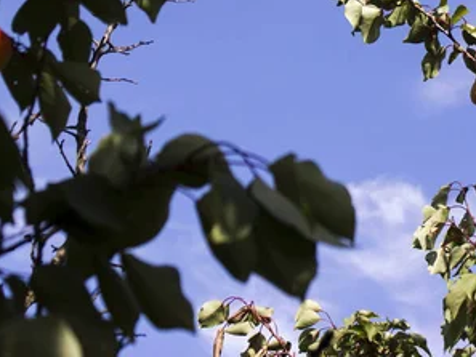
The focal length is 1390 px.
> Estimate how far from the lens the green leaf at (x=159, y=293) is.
0.934 meters.
